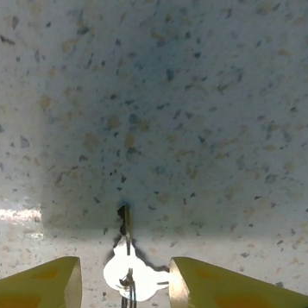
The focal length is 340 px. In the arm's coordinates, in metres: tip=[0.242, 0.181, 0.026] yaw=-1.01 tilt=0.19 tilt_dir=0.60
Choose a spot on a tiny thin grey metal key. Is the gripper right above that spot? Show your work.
Tiny thin grey metal key: at (124, 260)
Spot straight below the gripper: (125, 242)
Offset right in the picture ≈ 0.000 m
Offset up in the picture ≈ -0.007 m
Picture right, in the arm's axes = (cos(yaw), sin(yaw)) = (cos(-1.01), sin(-1.01)) = (0.532, -0.847)
Picture up, in the arm's axes = (-sin(yaw), cos(yaw)) = (0.847, 0.532)
Move = offset right × picture right + offset up × picture up = 0.000 × (0.532, -0.847) + (-0.007) × (0.847, 0.532) = (-0.006, -0.004) m
Target = tip + move = (0.242, 0.181) + (-0.006, -0.004) = (0.236, 0.177) m
Length of the move = √((-0.006)² + (-0.004)²) = 0.007 m
Lined up (within 0.02 m)? 0.007 < 0.02, so yes
